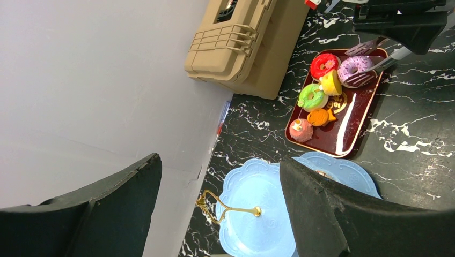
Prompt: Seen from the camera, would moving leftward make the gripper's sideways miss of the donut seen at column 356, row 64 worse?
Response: yes

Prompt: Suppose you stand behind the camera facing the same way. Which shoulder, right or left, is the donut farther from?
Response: left

